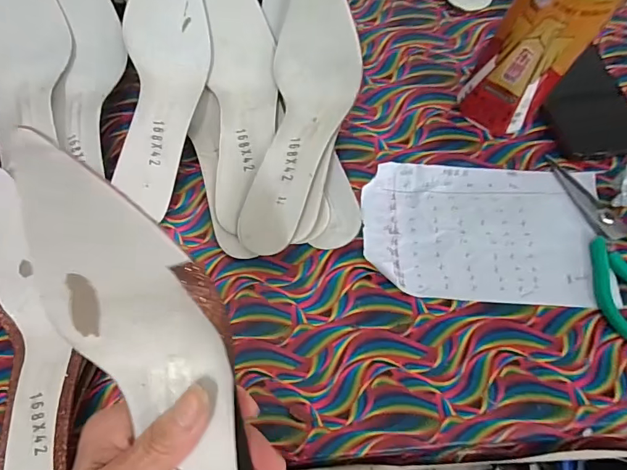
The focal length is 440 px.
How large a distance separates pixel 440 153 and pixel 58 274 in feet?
1.229

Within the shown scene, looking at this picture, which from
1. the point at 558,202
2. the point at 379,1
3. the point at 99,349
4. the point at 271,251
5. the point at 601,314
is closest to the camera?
the point at 99,349

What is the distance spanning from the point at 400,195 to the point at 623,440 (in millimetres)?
295

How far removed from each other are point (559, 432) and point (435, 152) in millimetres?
259

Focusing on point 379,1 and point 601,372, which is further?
point 379,1

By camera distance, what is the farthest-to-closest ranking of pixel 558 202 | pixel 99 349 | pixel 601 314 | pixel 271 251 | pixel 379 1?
1. pixel 379 1
2. pixel 558 202
3. pixel 601 314
4. pixel 271 251
5. pixel 99 349

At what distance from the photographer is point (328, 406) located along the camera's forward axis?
1.098 feet

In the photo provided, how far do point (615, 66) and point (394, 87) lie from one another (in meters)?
0.223

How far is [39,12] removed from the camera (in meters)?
0.399

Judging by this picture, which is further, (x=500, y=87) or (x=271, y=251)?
(x=500, y=87)

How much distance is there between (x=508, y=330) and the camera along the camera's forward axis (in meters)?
0.384

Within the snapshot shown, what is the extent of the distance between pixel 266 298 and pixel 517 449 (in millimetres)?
259

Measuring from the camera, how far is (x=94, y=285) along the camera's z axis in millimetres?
185

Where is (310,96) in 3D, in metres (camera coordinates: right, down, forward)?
(-0.007, -0.124, 0.415)

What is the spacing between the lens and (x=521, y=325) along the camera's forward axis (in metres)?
0.387

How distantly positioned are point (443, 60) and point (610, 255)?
250mm

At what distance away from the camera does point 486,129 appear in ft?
1.558

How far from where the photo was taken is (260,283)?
0.373 m

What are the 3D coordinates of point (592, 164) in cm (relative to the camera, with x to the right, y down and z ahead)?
(25.4, -6.2, 47.6)

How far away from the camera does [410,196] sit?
0.427 metres

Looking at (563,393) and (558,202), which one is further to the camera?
(558,202)

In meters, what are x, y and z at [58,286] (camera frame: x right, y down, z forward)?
(-0.116, 0.023, 0.180)

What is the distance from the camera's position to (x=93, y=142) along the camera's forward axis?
380 millimetres
